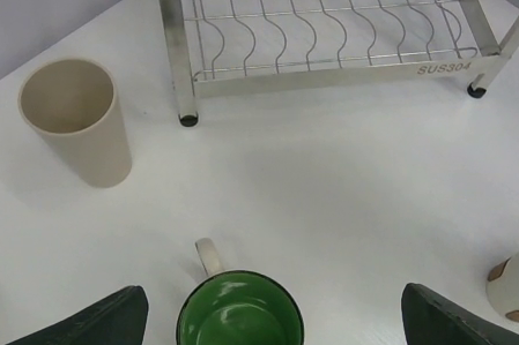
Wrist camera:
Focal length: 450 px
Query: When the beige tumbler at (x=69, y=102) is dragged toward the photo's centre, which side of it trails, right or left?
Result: left
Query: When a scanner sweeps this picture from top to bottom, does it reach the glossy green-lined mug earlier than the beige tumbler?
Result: no
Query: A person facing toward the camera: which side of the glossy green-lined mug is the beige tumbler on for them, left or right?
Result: right
